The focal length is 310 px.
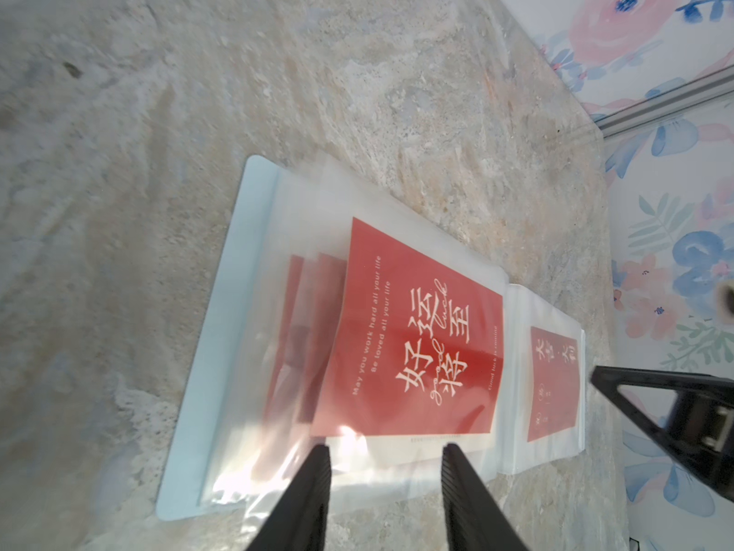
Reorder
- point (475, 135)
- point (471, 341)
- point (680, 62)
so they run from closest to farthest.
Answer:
point (471, 341) → point (475, 135) → point (680, 62)

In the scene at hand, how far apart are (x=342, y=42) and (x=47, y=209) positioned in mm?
162

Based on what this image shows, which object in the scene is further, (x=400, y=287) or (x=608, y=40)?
(x=608, y=40)

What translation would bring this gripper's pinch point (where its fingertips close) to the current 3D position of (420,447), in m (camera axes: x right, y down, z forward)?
(0.023, 0.034, 0.068)

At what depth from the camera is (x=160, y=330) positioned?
0.123m

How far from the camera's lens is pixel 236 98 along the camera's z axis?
0.480 feet

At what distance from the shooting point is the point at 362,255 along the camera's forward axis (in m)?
0.148

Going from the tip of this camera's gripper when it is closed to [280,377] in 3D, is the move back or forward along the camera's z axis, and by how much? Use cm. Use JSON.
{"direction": "forward", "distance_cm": 3.9}

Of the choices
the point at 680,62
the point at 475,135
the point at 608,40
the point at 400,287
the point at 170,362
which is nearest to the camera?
the point at 170,362

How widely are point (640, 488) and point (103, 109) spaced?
0.821 meters

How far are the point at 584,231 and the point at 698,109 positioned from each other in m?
0.311

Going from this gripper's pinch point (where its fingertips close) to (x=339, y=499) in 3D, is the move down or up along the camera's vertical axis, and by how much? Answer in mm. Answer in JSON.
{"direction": "down", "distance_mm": 57}

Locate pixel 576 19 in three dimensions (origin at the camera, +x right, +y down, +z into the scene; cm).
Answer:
(27.0, -30.8, 38.1)

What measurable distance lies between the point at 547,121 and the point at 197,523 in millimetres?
484

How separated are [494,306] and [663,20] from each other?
18.67 inches

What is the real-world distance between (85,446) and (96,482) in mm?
12

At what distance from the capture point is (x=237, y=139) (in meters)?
0.145

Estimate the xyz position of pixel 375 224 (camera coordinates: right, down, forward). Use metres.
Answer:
(0.005, -0.025, 0.165)

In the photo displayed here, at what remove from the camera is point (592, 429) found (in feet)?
1.346

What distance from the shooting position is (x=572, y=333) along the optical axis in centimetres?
35.8

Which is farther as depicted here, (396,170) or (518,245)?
(518,245)

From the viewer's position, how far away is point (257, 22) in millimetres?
155

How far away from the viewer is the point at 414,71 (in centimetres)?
22.7

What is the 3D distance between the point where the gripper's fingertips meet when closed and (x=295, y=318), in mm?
67

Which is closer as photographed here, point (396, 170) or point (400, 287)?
point (400, 287)

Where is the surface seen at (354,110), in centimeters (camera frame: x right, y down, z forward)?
(-0.7, -9.3, 18.8)

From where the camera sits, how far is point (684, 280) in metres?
0.490
